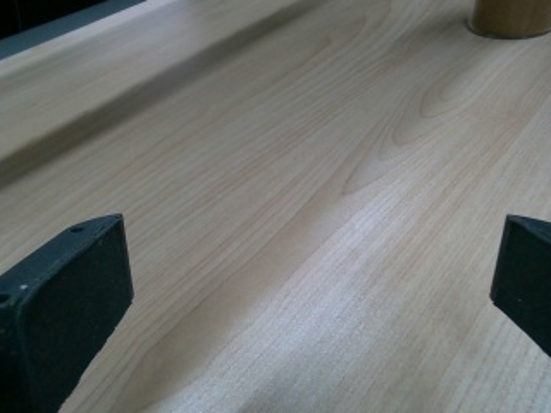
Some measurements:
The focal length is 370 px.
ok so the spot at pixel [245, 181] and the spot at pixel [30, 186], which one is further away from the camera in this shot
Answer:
the spot at pixel [30, 186]
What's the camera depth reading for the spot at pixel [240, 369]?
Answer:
0.124 m
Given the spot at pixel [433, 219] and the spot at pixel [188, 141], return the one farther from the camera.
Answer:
the spot at pixel [188, 141]
